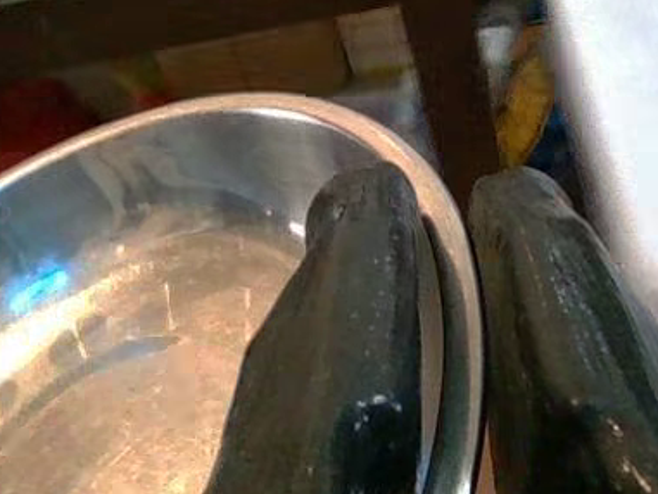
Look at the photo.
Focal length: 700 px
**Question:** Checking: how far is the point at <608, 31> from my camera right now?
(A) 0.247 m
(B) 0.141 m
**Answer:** (A)

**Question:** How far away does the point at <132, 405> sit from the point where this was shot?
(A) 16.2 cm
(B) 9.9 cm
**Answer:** (A)

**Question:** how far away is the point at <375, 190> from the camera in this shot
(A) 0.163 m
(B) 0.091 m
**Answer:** (B)

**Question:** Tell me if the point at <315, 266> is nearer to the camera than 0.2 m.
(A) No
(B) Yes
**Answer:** (B)

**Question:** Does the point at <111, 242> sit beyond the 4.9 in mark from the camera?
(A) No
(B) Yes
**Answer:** (B)

